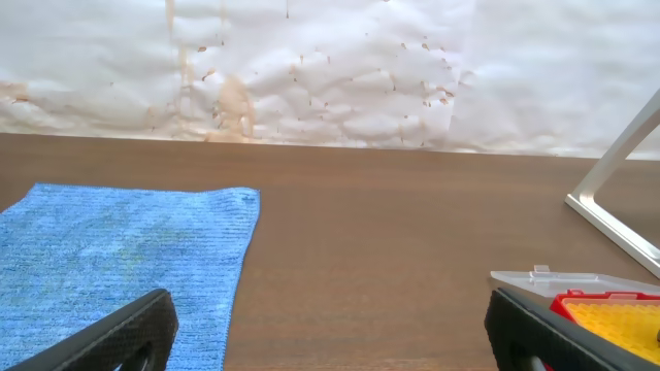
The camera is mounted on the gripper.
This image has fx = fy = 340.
Question: Moving forward 8.5 centimetres along where it's aimed, does the hand stay short of the cloth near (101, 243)?
Answer: Yes

Question: lateral offset of the cloth from the end effector's fingertips. Answer in a sentence.
Answer: The lateral move that lines the hand up with the cloth is 25.4 centimetres to the left.

